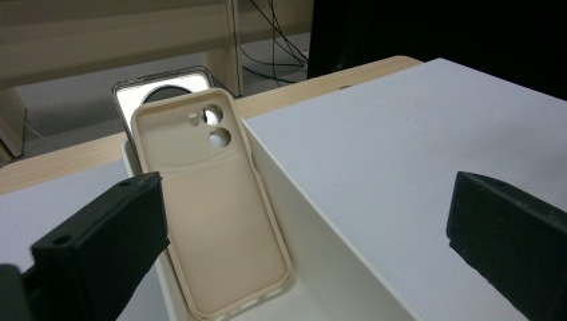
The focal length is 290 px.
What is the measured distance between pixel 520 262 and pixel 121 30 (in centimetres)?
165.5

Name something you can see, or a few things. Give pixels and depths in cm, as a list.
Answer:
- beige phone case (214, 221): 22.7 cm

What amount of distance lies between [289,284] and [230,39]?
1.641 m

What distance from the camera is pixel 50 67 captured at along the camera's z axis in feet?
4.295

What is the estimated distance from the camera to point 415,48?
4.086ft

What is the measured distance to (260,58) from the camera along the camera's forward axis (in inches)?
86.86

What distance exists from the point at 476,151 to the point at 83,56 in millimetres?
1603

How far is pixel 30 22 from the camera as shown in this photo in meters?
1.186

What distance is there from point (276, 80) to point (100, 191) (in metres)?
1.788

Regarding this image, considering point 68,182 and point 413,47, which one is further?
point 413,47

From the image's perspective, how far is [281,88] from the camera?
55.2 cm

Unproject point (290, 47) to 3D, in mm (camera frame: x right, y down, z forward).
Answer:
(48, -726, 1854)

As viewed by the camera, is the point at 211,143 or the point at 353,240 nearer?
the point at 211,143

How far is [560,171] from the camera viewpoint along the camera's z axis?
0.351 meters

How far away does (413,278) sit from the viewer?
24.4cm

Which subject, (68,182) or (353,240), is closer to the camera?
(353,240)

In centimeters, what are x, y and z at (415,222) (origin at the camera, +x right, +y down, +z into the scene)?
(13.2, 6.2, 29.0)

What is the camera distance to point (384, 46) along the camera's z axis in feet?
4.450
